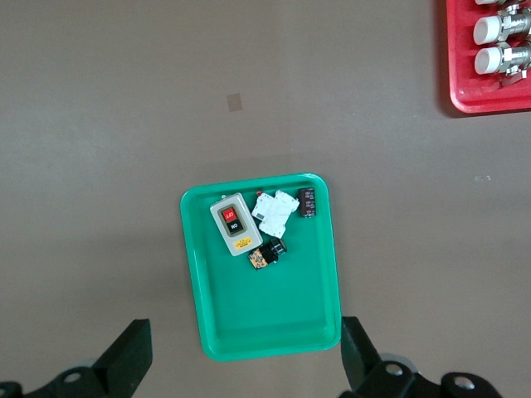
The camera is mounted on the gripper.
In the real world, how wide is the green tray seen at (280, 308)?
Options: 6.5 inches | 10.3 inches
10.3 inches

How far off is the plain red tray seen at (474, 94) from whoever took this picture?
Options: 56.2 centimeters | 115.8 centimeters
56.2 centimeters

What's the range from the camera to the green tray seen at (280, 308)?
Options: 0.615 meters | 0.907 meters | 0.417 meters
0.615 meters

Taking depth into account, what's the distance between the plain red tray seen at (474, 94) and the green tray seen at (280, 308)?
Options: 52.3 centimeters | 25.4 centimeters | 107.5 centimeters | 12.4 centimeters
52.3 centimeters

